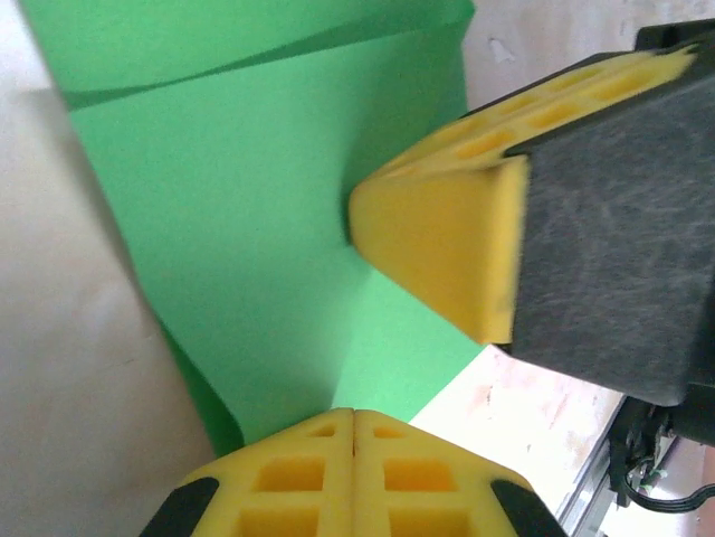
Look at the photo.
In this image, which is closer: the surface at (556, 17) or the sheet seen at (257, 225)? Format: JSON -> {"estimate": "sheet seen at (257, 225)"}
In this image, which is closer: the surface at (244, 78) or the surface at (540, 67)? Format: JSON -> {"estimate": "surface at (244, 78)"}
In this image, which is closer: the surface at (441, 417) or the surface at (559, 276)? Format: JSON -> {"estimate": "surface at (559, 276)"}
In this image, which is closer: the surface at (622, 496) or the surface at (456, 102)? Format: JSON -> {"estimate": "surface at (456, 102)"}
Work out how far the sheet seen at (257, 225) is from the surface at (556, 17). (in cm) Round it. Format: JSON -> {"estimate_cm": 14}
